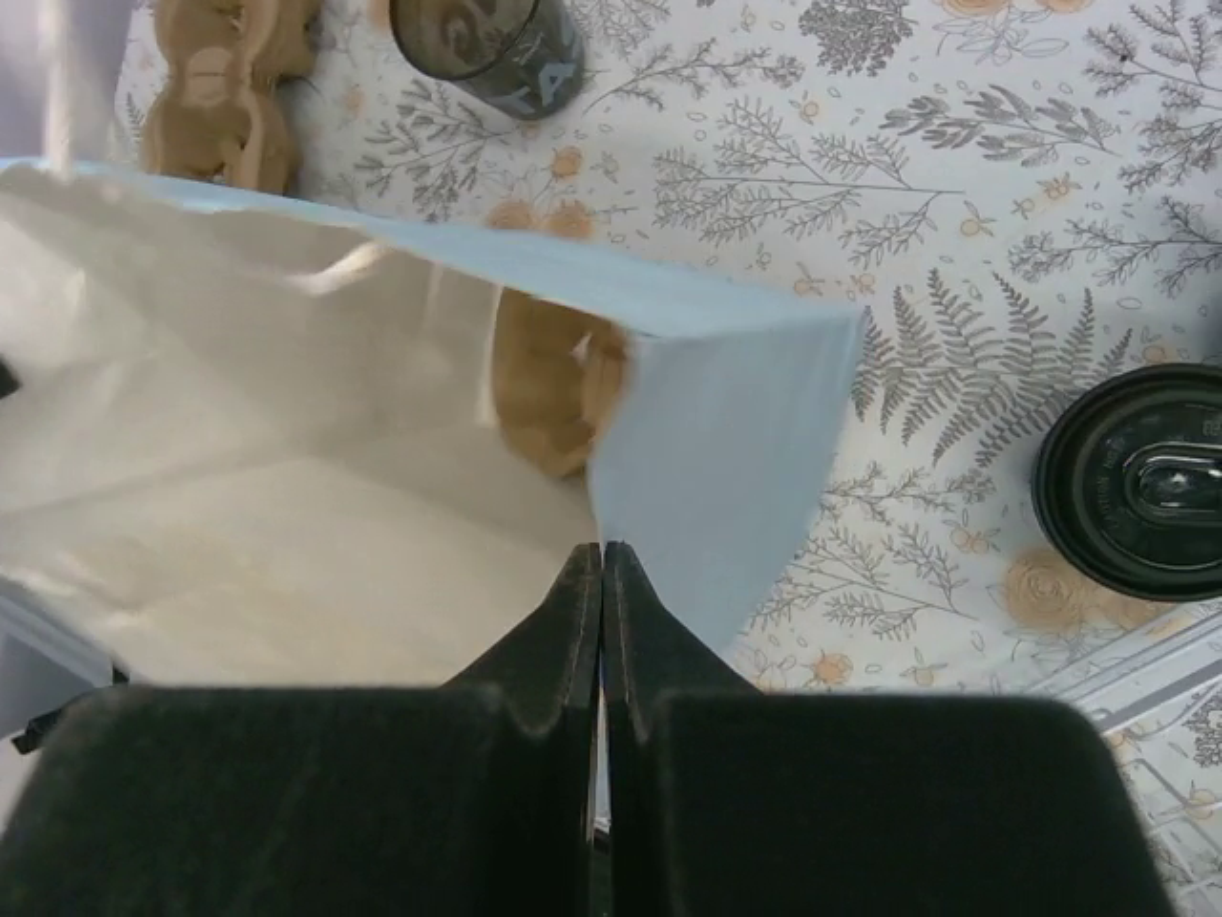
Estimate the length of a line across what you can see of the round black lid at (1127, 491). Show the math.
Real size ≈ 8.3 cm
Endpoints: (1127, 373), (1127, 593)
Apparent size = 593 − 373 = 220 px
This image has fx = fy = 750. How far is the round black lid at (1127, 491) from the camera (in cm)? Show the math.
Distance from the camera = focal length × real size ÷ apparent size = 750 × 8.3 ÷ 220 = 28.3 cm
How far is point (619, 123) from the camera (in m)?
0.45
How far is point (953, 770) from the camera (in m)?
0.03
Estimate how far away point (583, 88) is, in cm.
45.4
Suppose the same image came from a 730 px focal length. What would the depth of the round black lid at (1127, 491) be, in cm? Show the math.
Distance from the camera = focal length × real size ÷ apparent size = 730 × 8.3 ÷ 220 = 27.5 cm
